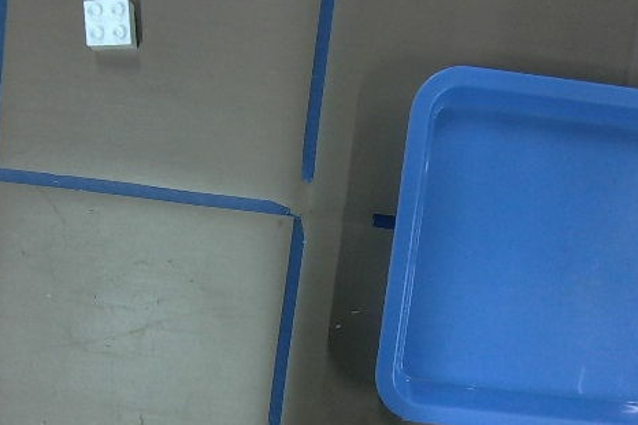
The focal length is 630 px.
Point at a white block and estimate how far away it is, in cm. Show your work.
Position in the image: (111, 25)
Endpoints: (85, 23), (134, 23)
Size in pixels = 134 - 85 = 49 px
True size: about 3.7 cm
Distance from the camera = focal length * true size / size in pixels = 630 * 3.7 / 49 = 47.6 cm
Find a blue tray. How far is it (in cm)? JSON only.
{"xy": [564, 288], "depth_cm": 50.4}
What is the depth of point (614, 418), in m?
0.494
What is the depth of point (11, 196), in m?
0.485
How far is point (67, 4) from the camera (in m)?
0.472
